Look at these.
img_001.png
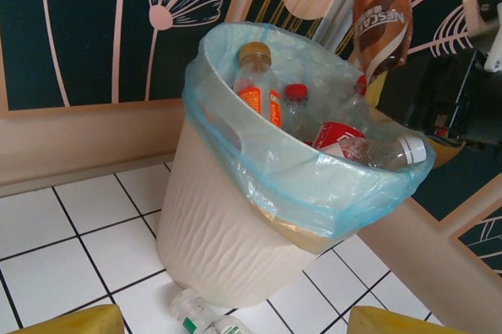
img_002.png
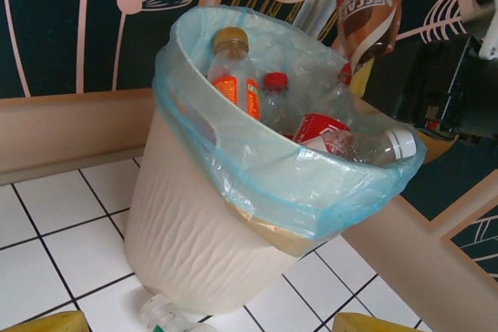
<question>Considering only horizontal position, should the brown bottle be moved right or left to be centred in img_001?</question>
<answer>left</answer>
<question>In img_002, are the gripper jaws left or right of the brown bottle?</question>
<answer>left</answer>
